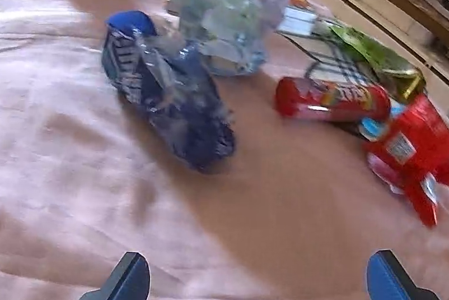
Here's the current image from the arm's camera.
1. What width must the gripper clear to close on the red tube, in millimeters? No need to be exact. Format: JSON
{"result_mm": 36}
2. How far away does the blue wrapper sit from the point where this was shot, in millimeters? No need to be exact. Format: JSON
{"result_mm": 214}
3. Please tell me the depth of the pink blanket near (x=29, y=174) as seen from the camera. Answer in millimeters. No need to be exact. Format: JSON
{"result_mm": 179}
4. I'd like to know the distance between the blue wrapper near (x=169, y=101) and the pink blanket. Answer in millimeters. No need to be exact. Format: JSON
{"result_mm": 101}
